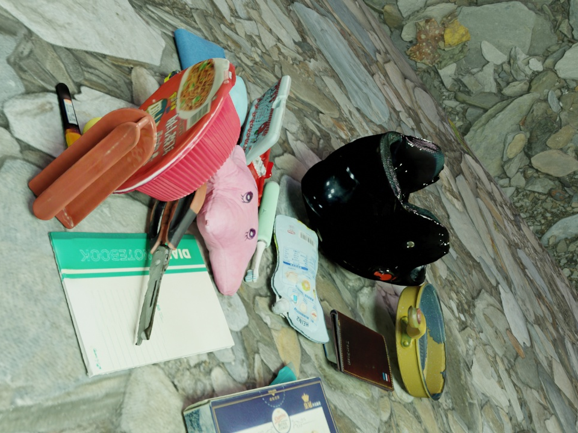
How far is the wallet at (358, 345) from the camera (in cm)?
82.0
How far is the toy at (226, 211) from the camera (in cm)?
69.4
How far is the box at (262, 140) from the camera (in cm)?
86.6
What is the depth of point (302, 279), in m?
0.804
